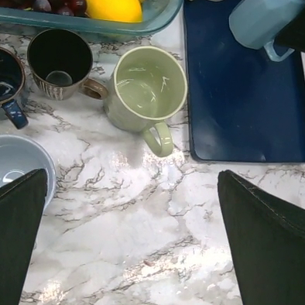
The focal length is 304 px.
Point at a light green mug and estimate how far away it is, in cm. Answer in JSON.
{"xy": [144, 93], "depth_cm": 42.8}
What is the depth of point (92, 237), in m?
0.38
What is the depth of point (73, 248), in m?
0.37
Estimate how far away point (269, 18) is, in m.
0.44
